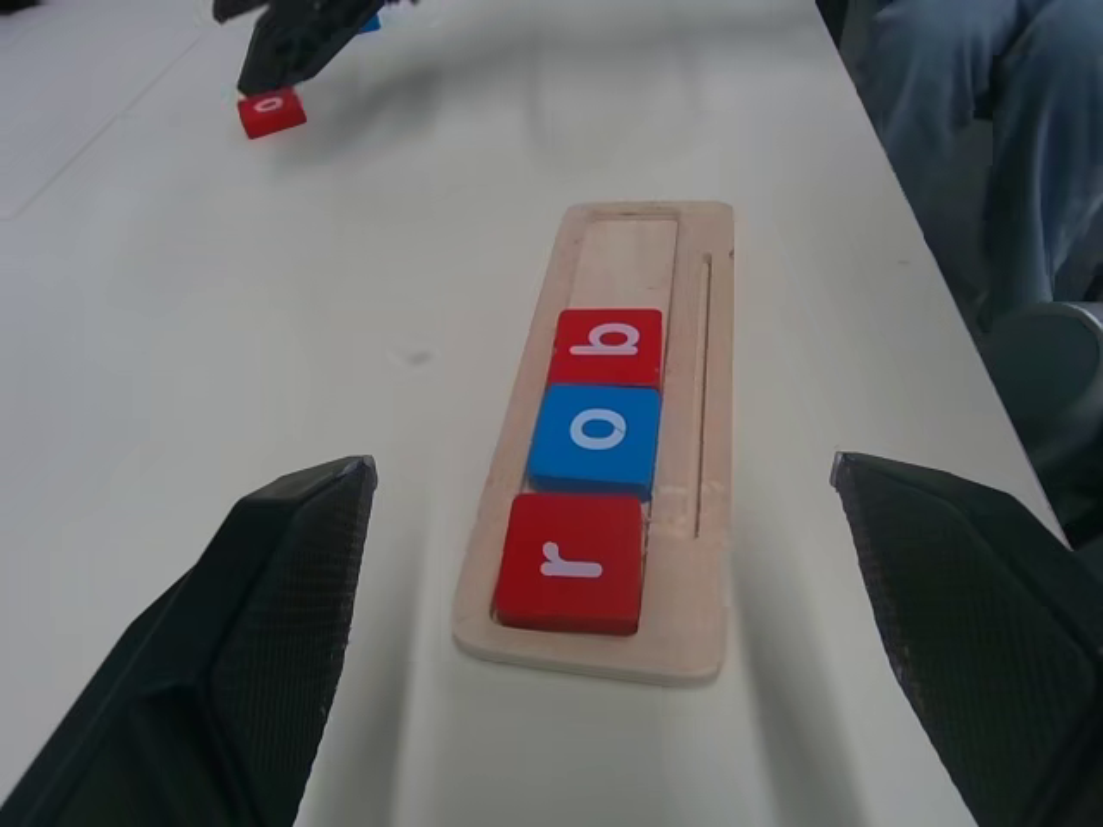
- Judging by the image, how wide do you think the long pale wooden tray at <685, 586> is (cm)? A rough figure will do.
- Looks like 6 centimetres.
